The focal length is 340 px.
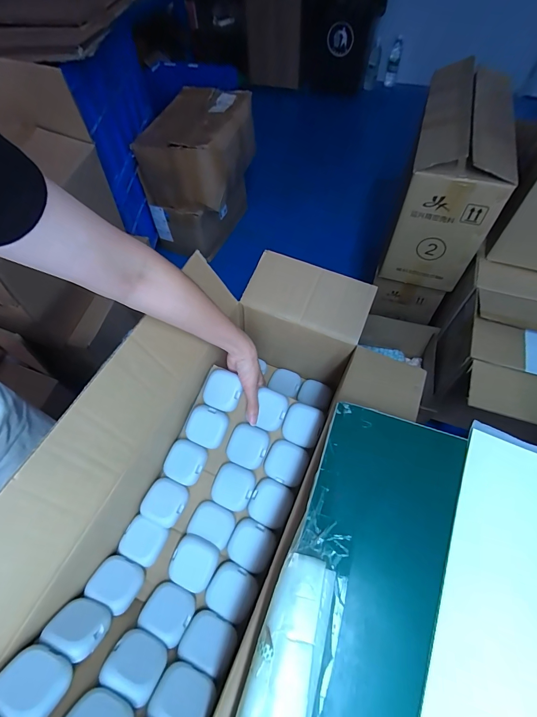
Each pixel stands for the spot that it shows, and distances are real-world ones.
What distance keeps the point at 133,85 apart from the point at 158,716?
1.974 meters

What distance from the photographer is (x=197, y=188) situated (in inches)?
54.57

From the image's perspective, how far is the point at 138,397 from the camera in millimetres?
485

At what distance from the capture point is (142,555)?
1.672 feet

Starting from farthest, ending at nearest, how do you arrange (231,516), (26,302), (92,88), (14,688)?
(92,88) → (26,302) → (231,516) → (14,688)

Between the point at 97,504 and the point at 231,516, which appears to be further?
the point at 231,516

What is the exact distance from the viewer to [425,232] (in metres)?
0.943

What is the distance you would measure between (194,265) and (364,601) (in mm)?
520

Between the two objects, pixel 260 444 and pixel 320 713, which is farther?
pixel 260 444

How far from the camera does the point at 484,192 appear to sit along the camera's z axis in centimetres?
80.7

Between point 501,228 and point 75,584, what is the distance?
45.35 inches

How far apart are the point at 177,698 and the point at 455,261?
110.1 cm

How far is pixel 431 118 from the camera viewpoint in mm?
921

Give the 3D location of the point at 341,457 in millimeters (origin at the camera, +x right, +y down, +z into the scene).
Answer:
(93, 127, 433)

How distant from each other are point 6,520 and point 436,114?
1.255 meters

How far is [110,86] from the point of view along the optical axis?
1.208 m

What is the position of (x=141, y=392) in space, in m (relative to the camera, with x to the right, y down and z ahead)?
(-0.184, 0.049, 0.488)

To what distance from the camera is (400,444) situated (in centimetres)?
44.4

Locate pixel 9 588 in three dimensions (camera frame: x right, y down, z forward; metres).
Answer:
(-0.280, 0.248, 0.365)

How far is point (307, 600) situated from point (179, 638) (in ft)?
0.702

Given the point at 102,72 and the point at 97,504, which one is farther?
the point at 102,72

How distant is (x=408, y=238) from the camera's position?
3.226 feet

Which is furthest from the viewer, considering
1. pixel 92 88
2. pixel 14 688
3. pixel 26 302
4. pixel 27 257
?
pixel 92 88
